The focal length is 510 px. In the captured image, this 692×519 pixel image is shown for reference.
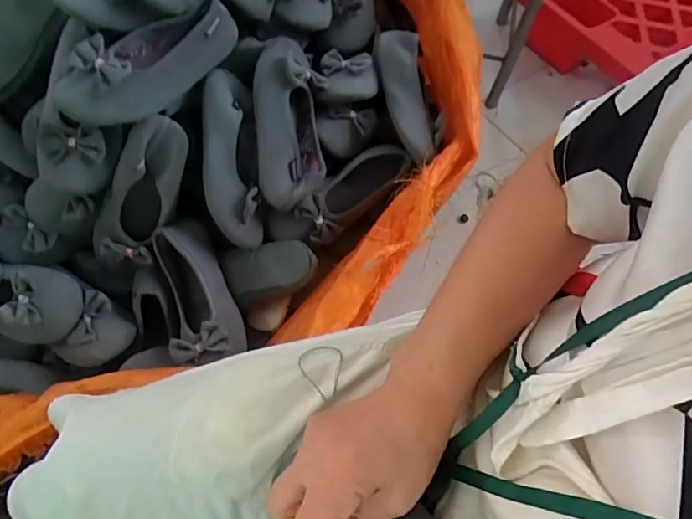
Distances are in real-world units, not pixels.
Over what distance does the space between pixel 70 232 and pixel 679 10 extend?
0.757 m

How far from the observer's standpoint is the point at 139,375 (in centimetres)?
58.2

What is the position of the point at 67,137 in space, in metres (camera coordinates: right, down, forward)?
(-0.350, -0.153, 0.636)

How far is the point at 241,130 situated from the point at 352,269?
26.0 centimetres

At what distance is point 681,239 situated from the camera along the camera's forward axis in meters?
0.201

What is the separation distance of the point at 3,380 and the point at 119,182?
0.312 m

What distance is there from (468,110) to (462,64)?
7.3cm

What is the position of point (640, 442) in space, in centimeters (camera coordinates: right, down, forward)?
(11.9, 7.4, 20.5)

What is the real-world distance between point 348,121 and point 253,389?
19.23 inches

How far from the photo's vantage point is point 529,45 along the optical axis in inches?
48.00

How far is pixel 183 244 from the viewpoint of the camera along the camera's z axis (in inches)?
27.01

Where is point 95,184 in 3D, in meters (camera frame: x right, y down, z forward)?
(-0.330, -0.099, 0.668)

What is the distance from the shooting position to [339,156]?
766 millimetres

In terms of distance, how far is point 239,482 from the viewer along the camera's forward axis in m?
0.362

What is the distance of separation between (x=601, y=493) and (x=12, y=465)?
60.6 centimetres

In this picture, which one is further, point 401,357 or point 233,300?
point 233,300

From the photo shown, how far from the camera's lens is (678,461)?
0.626 ft

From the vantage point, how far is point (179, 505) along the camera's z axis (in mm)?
362

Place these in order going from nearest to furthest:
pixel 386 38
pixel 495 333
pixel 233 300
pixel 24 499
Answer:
pixel 495 333 < pixel 24 499 < pixel 233 300 < pixel 386 38

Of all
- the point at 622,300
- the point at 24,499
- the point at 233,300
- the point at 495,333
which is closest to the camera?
the point at 622,300

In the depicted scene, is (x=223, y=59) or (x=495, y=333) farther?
(x=223, y=59)

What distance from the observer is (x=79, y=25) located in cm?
63.0

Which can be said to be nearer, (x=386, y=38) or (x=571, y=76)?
(x=386, y=38)
